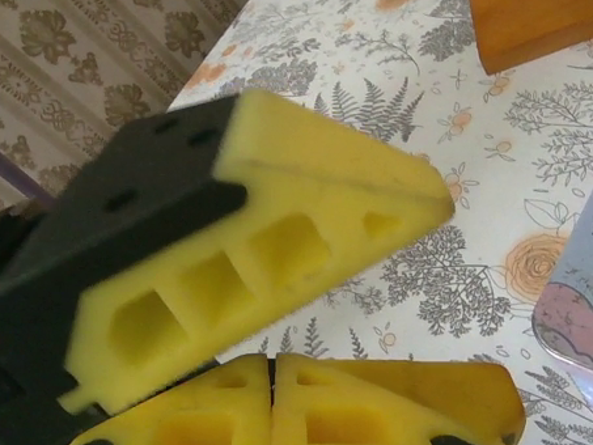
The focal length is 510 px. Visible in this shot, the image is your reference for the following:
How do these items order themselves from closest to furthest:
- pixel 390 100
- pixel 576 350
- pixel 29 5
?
pixel 576 350, pixel 390 100, pixel 29 5

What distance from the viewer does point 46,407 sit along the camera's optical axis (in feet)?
0.226

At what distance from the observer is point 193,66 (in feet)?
2.465

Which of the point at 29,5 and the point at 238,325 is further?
the point at 29,5

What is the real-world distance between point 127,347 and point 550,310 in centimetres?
16.2

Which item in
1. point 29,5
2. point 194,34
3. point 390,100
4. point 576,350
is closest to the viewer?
point 576,350

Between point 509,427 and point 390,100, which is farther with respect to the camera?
point 390,100

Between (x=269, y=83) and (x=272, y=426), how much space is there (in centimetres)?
50.0

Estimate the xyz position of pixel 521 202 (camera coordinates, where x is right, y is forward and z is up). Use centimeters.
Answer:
(12.9, 30.0, 1.2)

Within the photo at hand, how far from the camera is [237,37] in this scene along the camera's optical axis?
2.128ft

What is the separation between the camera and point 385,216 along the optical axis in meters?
0.075

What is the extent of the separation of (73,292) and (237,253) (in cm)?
2.1

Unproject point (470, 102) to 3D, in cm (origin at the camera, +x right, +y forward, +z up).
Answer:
(12.3, 36.3, 8.5)

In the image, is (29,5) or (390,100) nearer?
(390,100)

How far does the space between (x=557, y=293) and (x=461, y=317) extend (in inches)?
3.93

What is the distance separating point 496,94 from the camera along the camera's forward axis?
1.157 feet

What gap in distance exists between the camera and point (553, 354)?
0.588 feet

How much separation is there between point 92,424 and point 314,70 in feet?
1.537

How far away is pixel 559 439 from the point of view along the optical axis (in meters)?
0.232

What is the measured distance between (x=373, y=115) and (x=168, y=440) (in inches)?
14.59

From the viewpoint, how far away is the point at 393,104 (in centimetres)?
40.8

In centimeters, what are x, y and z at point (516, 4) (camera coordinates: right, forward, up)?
(15.8, 36.5, 15.7)

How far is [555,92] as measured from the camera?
327mm
